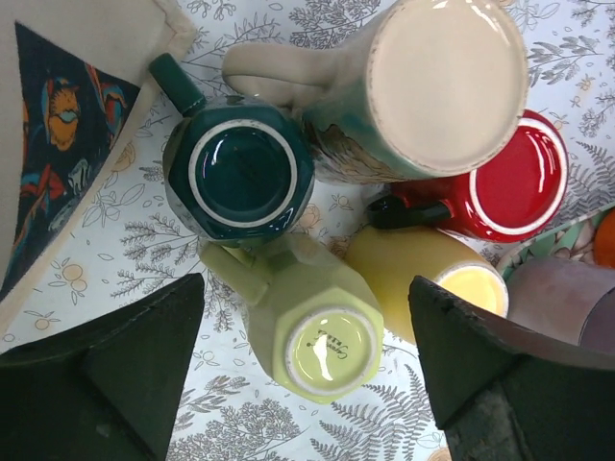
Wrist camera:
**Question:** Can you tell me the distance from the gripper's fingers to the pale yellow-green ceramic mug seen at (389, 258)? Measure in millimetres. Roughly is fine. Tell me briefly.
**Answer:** 104 millimeters.

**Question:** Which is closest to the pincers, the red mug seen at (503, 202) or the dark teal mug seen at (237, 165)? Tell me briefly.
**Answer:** The answer is the dark teal mug.

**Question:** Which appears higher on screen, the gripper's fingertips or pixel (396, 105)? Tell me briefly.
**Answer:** Pixel (396, 105) is higher in the picture.

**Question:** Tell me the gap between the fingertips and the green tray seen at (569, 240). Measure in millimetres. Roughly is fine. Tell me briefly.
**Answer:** Approximately 308 millimeters.

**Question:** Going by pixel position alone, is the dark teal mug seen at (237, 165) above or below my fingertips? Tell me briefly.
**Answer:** The dark teal mug seen at (237, 165) appears above the fingertips in the photo.

